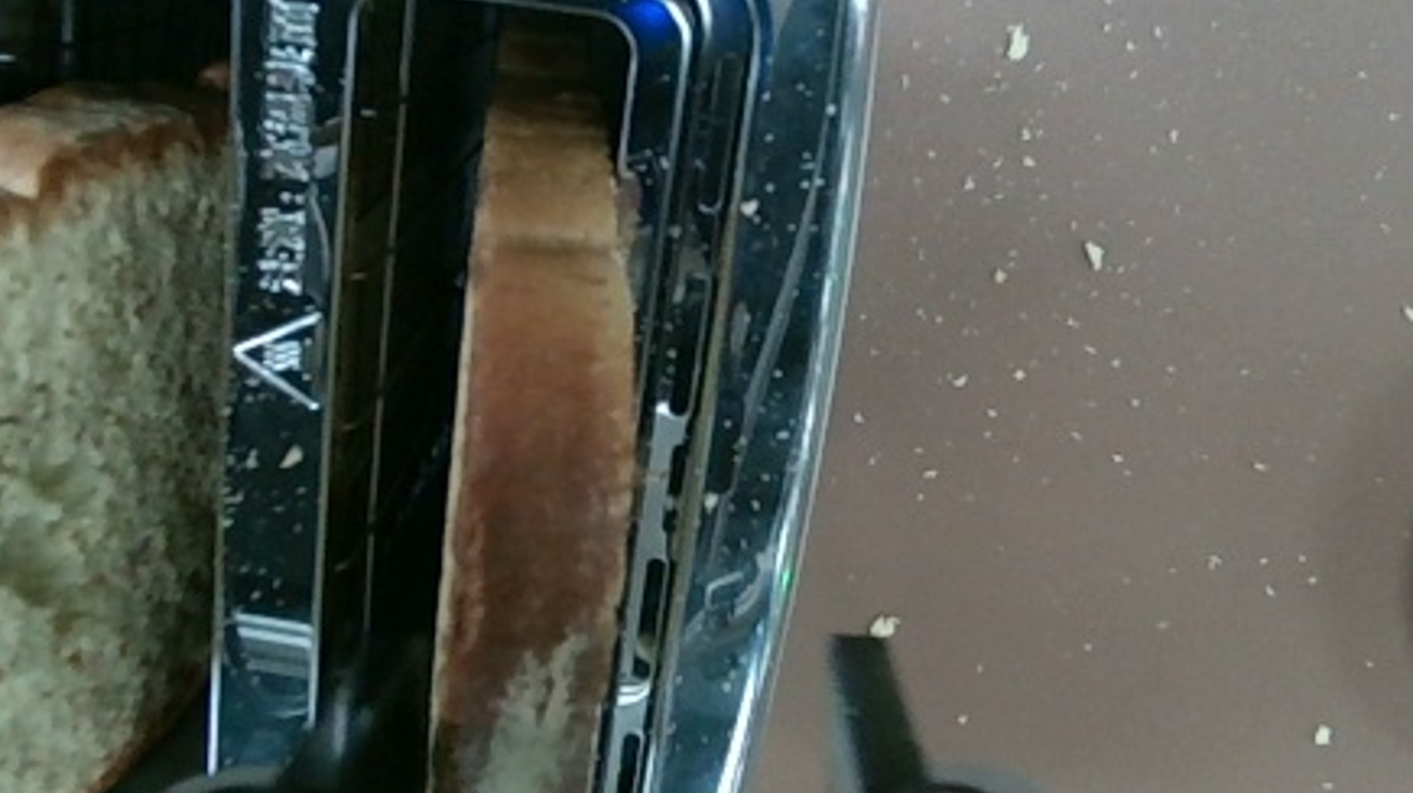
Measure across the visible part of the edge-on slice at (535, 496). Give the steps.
True span ~ 1.9 cm
Edges: (448, 488), (633, 505)
Span in pixels = sqrt((633 - 448)**2 + (505 - 488)**2) = 186 px
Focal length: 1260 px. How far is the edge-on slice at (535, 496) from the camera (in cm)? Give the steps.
Depth = focal length * true span / span in pixels = 1260 * 1.9 / 186 = 12.9 cm
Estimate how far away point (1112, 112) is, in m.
0.35
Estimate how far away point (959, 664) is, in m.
0.40
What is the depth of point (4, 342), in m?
0.15
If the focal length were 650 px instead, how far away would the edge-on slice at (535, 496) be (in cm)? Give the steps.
Depth = focal length * true span / span in pixels = 650 * 1.9 / 186 = 6.6 cm
